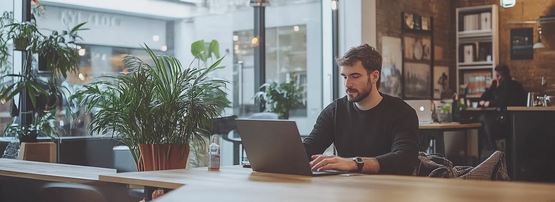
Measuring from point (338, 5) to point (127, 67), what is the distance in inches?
97.6

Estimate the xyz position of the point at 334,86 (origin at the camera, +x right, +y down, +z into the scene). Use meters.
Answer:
(0.70, -0.18, 7.45)

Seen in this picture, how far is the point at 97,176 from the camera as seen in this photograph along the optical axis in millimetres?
3068

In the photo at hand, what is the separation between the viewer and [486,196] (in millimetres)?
1749

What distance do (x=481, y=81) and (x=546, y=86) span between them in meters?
0.89

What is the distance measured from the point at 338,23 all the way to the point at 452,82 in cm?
263

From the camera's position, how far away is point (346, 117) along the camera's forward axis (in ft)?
10.4

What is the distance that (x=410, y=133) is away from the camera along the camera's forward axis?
2.91 m

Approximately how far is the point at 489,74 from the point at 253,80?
402cm

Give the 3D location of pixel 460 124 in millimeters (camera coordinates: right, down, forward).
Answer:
(2145, 272, 7070)

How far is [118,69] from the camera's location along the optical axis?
5.50 metres

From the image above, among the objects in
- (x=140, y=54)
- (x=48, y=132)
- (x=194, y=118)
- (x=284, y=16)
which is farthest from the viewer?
(x=284, y=16)

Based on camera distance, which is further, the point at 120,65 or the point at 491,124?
the point at 491,124

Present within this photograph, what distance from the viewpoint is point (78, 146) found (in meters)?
5.26

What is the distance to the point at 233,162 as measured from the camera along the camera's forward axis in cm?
639

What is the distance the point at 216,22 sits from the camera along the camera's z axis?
6.39m

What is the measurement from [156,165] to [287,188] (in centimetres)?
204

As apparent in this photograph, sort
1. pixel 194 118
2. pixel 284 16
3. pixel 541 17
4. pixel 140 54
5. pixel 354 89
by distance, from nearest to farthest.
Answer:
1. pixel 354 89
2. pixel 194 118
3. pixel 140 54
4. pixel 284 16
5. pixel 541 17

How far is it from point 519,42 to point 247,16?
4.50m

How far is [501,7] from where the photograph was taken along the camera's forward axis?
29.4ft

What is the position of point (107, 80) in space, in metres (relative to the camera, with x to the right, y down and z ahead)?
(-1.54, -0.18, 5.50)

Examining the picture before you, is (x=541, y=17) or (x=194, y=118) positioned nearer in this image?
(x=194, y=118)

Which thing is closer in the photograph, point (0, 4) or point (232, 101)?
point (0, 4)
